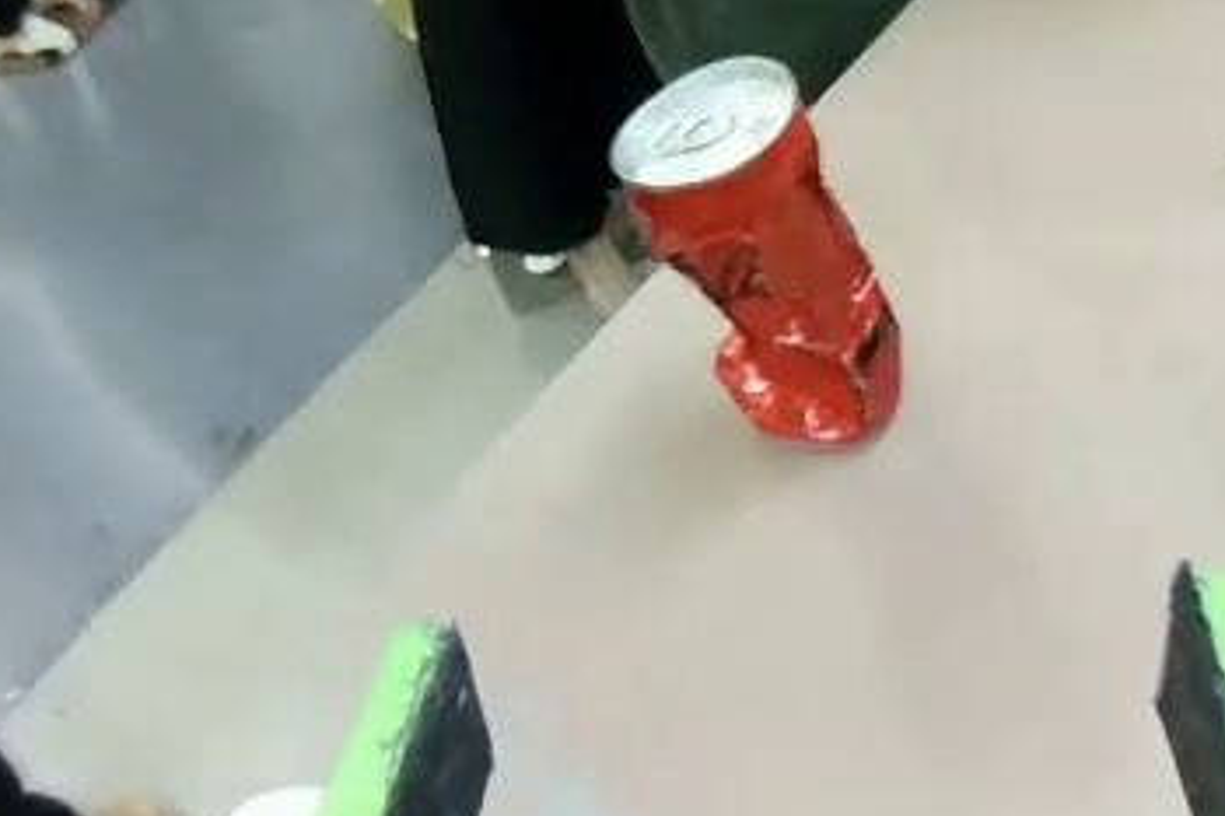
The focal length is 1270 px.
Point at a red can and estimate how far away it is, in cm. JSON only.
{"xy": [715, 159], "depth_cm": 32.0}
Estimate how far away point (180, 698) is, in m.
1.416
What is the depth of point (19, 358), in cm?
200.9
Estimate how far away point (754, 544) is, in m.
0.375
